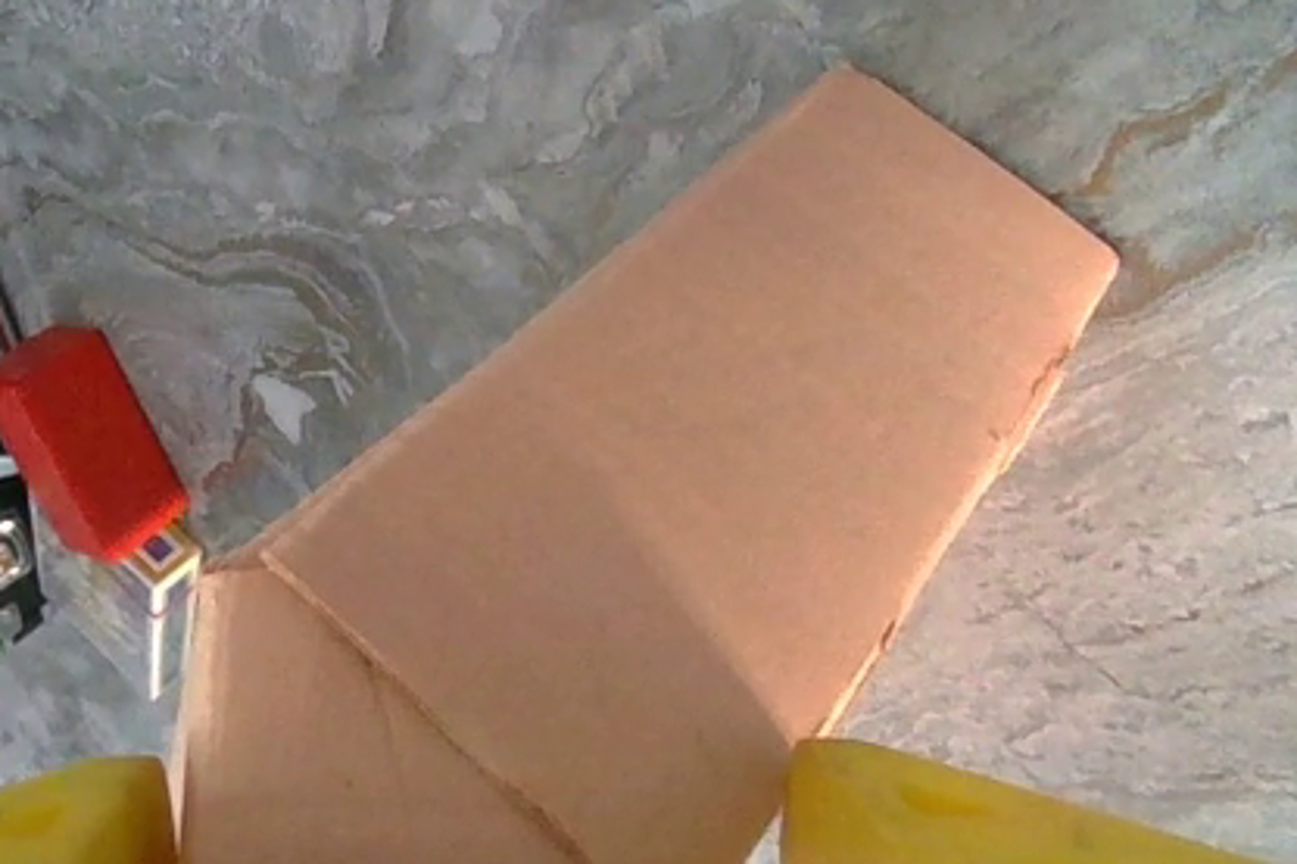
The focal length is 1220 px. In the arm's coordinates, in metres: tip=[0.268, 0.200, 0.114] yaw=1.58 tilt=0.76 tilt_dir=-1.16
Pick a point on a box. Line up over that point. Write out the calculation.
Box: at (653, 503)
Where the gripper would land: (482, 808)
Offset right in the image ≈ -0.004 m
Offset up in the image ≈ 0.010 m
Image right, in the arm's axes = (cos(yaw), sin(yaw)) = (cos(1.58), sin(1.58)) = (-0.009, 1.000)
Image up, in the arm's axes = (-sin(yaw), cos(yaw)) = (-1.000, -0.009)
Move = offset right * image right + offset up * image up = -0.004 * (-0.009, 1.000) + 0.010 * (-1.000, -0.009) = (-0.010, -0.004) m
Target = tip + move = (0.268, 0.200) + (-0.010, -0.004) = (0.258, 0.196) m
Distance to move = sqrt((-0.010)^2 + (-0.004)^2) = 0.011 m
Lined up before the move (within 0.02 m)? 0.011 < 0.02, so yes
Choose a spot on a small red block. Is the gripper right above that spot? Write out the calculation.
Small red block: at (76, 441)
Where the gripper would land: (482, 808)
Offset right in the image ≈ -0.203 m
Offset up in the image ≈ -0.144 m, ignoring height (the point only appears above the landing spot because of the viewpoint)
Image right, in the arm's axes = (cos(yaw), sin(yaw)) = (cos(1.58), sin(1.58)) = (-0.009, 1.000)
Image up, in the arm's axes = (-sin(yaw), cos(yaw)) = (-1.000, -0.009)
Move = offset right * image right + offset up * image up = -0.203 * (-0.009, 1.000) + (-0.144) * (-1.000, -0.009) = (0.146, -0.202) m
Target = tip + move = (0.268, 0.200) + (0.146, -0.202) = (0.414, -0.002) m
Distance to move = sqrt(0.146^2 + (-0.202)^2) = 0.249 m
Lined up (within 0.02 m)? 0.249 >= 0.02, so no
